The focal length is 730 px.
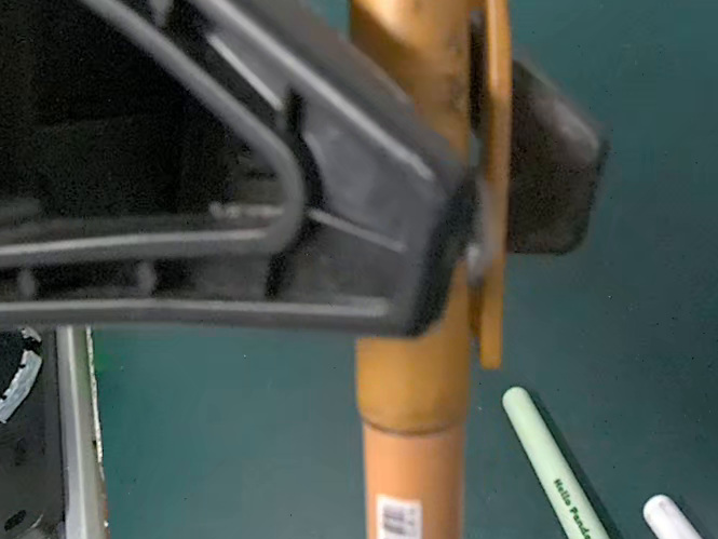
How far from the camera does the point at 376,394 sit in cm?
8.1

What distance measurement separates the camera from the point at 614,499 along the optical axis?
243mm

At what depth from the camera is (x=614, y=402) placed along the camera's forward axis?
0.859 ft

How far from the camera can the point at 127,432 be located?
0.363m

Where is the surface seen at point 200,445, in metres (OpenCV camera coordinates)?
(-0.068, 0.073, 0.338)

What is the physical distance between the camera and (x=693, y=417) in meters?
0.246

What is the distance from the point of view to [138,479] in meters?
0.343

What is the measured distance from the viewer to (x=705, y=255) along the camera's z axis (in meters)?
0.278

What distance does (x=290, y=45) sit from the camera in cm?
6.6

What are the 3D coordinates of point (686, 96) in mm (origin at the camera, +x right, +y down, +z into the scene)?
(155, -77, 328)

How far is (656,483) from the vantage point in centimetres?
24.0

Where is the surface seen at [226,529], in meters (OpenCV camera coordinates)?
(-0.051, 0.097, 0.306)
